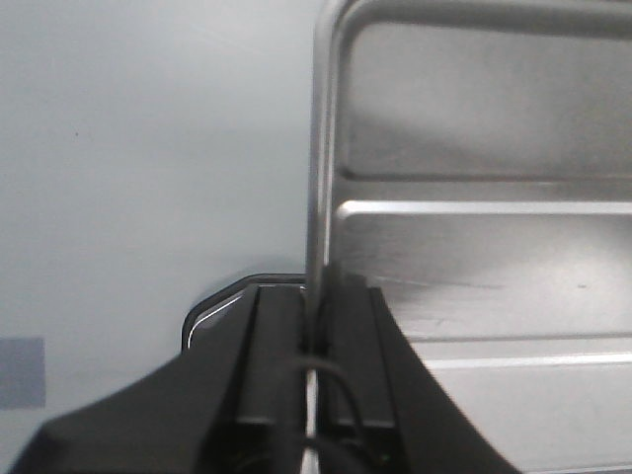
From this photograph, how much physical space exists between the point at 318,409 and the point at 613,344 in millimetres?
136

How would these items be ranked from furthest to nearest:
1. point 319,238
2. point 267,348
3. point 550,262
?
point 550,262
point 319,238
point 267,348

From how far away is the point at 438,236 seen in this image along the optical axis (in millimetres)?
151

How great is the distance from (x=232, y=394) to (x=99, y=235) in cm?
92.1

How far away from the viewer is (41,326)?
35.50 inches

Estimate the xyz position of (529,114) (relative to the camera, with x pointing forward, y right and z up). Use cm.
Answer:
(14.2, 6.5, 2.9)

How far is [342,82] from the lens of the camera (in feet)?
0.422

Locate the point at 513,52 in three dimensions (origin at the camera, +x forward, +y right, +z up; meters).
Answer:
(0.134, 0.057, 0.044)

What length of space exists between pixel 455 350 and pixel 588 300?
4.8 centimetres

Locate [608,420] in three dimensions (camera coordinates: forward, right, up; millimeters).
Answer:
(176, 109, -74)

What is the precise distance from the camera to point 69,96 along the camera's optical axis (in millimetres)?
929

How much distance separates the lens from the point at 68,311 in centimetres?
90.7

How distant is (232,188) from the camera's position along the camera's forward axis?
979 mm

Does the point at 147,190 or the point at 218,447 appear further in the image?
the point at 147,190

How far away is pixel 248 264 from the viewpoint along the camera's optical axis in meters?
1.030

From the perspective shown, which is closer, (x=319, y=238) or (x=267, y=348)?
(x=267, y=348)

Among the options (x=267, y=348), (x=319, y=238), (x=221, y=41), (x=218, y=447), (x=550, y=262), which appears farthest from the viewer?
(x=221, y=41)

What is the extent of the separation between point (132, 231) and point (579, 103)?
891 millimetres

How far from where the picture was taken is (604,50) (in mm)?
139

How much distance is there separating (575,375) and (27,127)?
3.283 ft

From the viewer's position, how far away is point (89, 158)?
927 millimetres

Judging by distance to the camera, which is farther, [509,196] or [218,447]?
[509,196]

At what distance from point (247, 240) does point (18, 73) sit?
0.535 m
